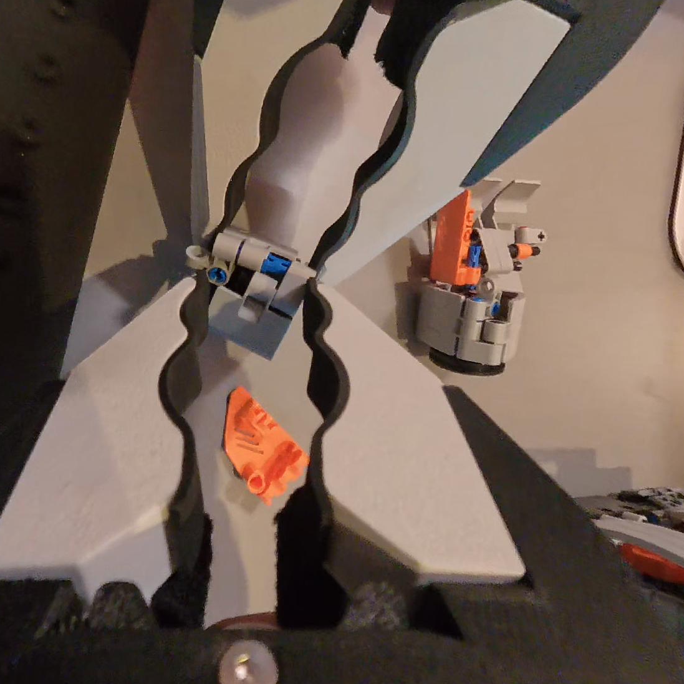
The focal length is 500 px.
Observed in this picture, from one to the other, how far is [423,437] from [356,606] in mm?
31

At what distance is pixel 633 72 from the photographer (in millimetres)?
345

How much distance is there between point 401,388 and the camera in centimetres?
9.5

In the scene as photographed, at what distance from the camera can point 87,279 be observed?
0.522 feet

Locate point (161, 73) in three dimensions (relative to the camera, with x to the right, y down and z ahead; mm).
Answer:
(-68, -100, 175)

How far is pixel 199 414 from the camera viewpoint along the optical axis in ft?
0.593

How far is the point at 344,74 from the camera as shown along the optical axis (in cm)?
22.3

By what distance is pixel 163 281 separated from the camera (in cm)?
17.4

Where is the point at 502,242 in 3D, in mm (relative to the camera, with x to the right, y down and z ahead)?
(73, -48, 255)

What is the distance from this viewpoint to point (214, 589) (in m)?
0.182

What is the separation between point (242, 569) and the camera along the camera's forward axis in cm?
18.8

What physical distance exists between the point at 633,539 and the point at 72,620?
198mm

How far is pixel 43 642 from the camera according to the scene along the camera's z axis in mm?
48

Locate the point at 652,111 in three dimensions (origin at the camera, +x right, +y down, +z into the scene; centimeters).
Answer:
(19.1, -14.6, 35.5)
